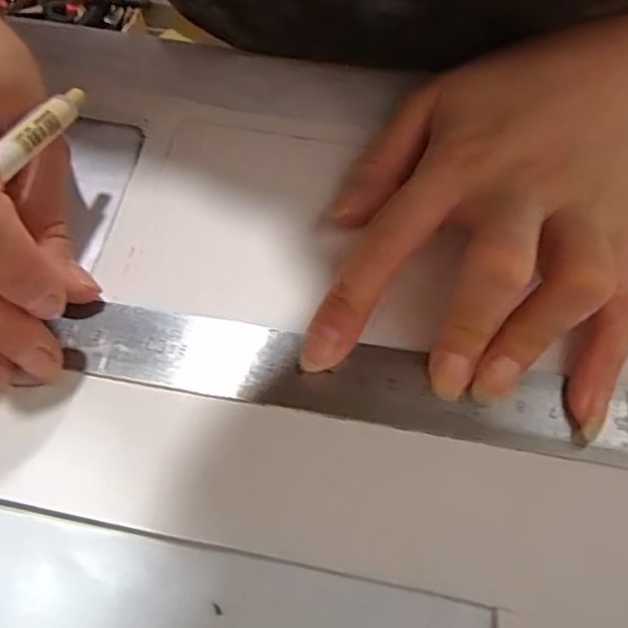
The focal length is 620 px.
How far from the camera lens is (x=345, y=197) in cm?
23.4

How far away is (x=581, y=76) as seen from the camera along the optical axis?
22.0cm

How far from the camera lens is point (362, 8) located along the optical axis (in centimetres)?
21.7

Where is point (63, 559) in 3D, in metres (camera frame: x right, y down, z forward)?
(-0.070, 0.066, 0.178)

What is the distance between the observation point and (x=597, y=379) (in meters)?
0.201

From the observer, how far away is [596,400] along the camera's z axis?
0.199 metres

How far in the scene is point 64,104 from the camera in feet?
0.672

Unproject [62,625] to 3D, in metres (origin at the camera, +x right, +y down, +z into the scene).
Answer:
(-0.066, 0.079, 0.169)

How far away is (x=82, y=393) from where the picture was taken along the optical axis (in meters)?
0.202

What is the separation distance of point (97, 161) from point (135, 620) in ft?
0.552

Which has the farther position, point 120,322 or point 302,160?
point 302,160

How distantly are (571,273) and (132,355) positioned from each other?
0.139 m

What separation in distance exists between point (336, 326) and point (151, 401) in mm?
64

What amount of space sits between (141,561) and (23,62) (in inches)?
6.71

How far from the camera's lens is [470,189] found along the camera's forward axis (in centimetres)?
20.9

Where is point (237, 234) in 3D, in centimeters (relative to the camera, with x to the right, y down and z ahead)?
(-3.0, -3.2, 23.5)

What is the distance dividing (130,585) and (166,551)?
0.012m

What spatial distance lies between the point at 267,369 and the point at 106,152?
0.390ft

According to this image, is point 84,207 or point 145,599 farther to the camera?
point 84,207

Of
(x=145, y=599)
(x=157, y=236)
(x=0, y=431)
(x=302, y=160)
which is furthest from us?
(x=302, y=160)

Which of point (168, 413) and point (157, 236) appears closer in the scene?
point (168, 413)

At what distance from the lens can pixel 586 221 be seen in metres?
0.198

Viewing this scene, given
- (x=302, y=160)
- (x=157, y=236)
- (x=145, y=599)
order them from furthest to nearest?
1. (x=302, y=160)
2. (x=157, y=236)
3. (x=145, y=599)
